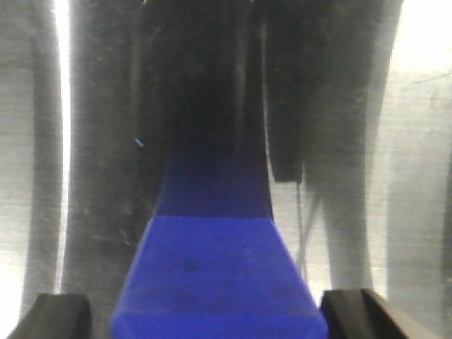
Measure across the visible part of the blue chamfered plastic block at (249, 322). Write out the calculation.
True size: about 4.3 cm
Opposite edges: (112, 322), (324, 322)
Apparent size = 324 - 112 = 212 px
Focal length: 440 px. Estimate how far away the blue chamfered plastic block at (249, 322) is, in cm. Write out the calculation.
Depth = focal length * true size / apparent size = 440 * 4.3 / 212 = 8.9 cm
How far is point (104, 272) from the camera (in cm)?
15.4
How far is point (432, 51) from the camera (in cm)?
13.7
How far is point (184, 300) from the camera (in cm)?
9.5
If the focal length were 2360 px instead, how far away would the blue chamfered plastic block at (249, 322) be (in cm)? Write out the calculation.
Depth = focal length * true size / apparent size = 2360 * 4.3 / 212 = 47.9 cm
